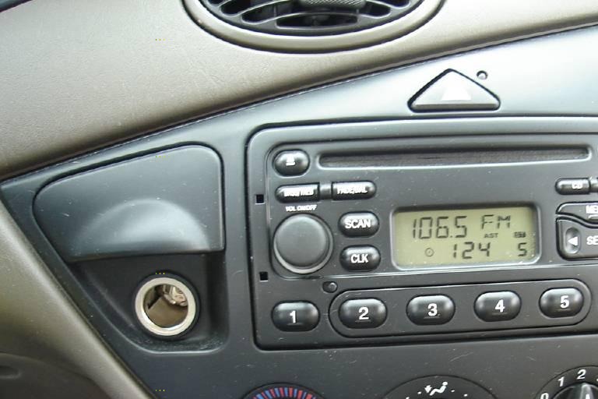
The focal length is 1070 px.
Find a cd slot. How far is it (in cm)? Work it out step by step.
Location: (452, 158)
Endpoints: (320, 160), (588, 153)
Apparent span = √((588 - 320)² + (160 - 153)²) = 268 px
Actual span ≈ 12.7 cm
Depth = focal length · actual span / apparent span = 1070 · 12.7 / 268 = 50.7 cm
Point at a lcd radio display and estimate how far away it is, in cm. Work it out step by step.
Location: (465, 236)
Endpoints: (393, 239), (535, 233)
Apparent span = √((535 - 393)² + (239 - 233)²) = 142 px
Actual span ≈ 6.7 cm
Depth = focal length · actual span / apparent span = 1070 · 6.7 / 142 = 50.5 cm
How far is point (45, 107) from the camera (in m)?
0.500
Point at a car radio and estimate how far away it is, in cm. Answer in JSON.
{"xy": [450, 231], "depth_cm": 50.8}
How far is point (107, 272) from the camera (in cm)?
50.9
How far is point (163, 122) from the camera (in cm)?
50.3
